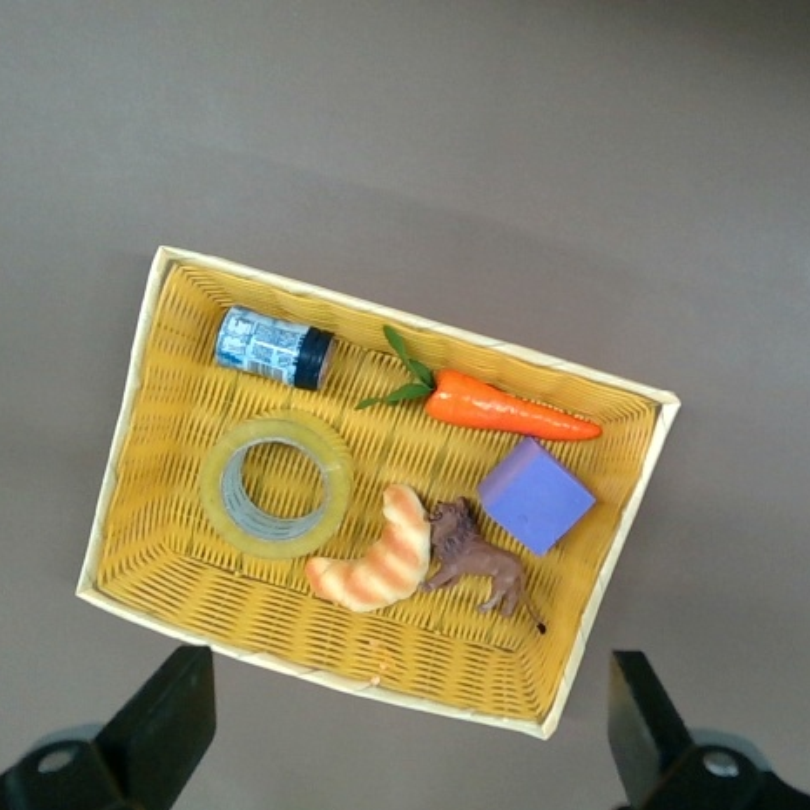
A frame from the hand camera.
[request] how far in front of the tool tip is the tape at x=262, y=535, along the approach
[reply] 359 millimetres.
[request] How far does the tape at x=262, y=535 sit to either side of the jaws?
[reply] Left by 143 millimetres.
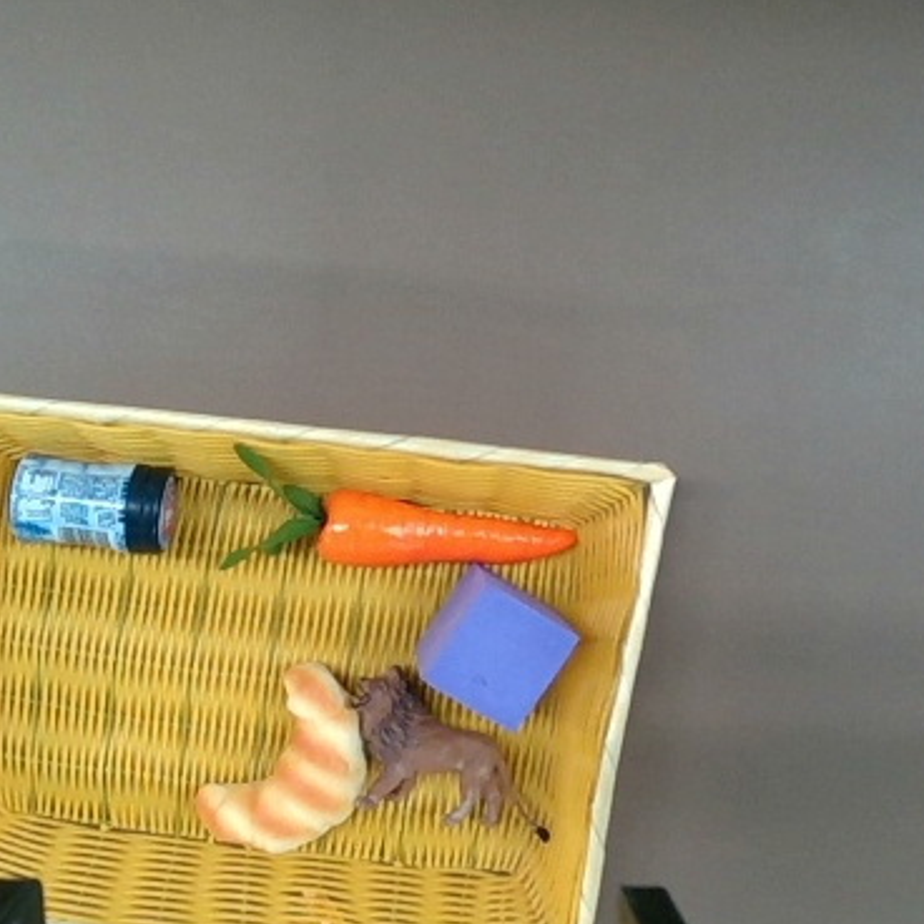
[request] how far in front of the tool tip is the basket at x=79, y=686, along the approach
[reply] 401 millimetres.
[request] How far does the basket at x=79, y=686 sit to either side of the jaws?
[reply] Left by 176 millimetres.
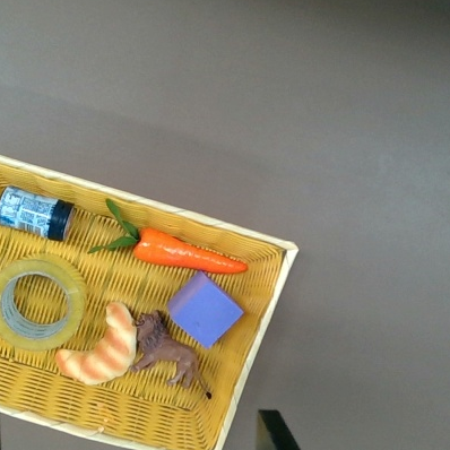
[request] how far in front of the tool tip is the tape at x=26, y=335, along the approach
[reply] 353 millimetres.
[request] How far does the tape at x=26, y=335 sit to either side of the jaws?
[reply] Left by 146 millimetres.
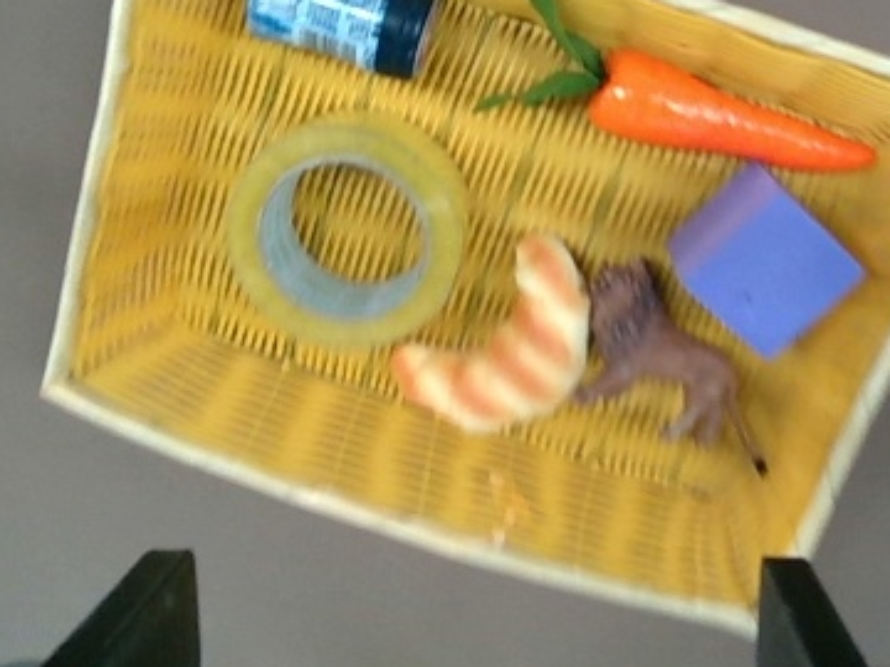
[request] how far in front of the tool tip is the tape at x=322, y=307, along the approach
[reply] 310 millimetres.
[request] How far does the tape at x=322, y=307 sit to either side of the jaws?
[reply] Left by 98 millimetres.
